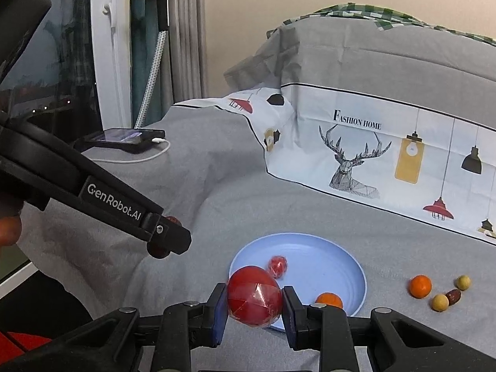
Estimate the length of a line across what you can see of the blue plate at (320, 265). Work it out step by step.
Physical span ≈ 19.5 cm
Edge pixels: (245, 245), (366, 291)
Span in pixels = √((366 - 245)² + (291 - 245)²) = 129 px
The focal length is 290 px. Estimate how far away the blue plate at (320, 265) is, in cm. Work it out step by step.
Depth = focal length · physical span / span in pixels = 290 · 19.5 / 129 = 43.8 cm
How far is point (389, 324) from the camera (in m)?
0.081
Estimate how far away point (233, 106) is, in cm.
66.2
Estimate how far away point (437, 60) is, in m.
0.540
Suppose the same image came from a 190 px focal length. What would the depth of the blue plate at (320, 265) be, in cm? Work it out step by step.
Depth = focal length · physical span / span in pixels = 190 · 19.5 / 129 = 28.7 cm
